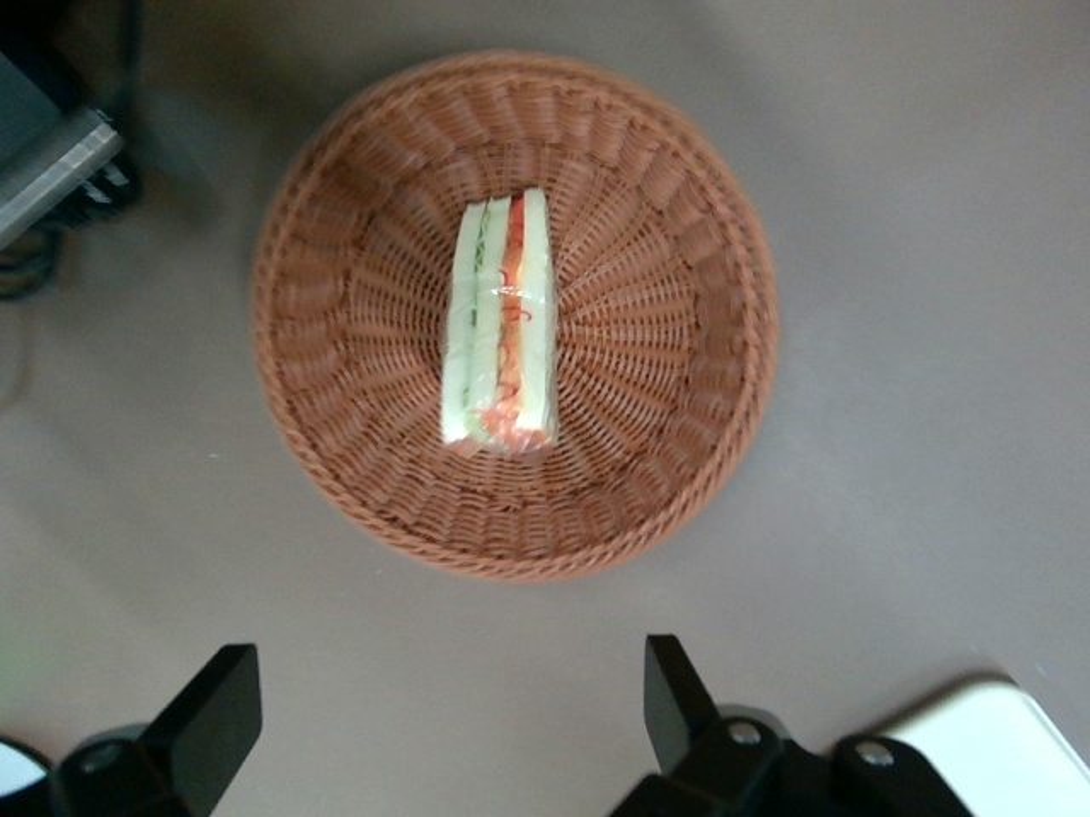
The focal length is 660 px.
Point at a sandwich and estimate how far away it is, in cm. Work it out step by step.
Position in the image: (498, 325)
Opposite edges: (447, 321), (556, 320)
Size in pixels = √((556 − 447)² + (321 − 320)²) = 109 px
True size ≈ 5.5 cm
Depth = focal length × true size / size in pixels = 660 × 5.5 / 109 = 33.3 cm
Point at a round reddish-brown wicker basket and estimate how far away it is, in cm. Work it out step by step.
Position in the image: (682, 325)
Opposite edges: (325, 128), (701, 504)
Size in pixels = √((701 − 325)² + (504 − 128)²) = 532 px
True size ≈ 29.0 cm
Depth = focal length × true size / size in pixels = 660 × 29.0 / 532 = 36.0 cm
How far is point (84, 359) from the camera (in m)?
0.45
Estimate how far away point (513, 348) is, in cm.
31.8
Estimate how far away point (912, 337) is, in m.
0.40
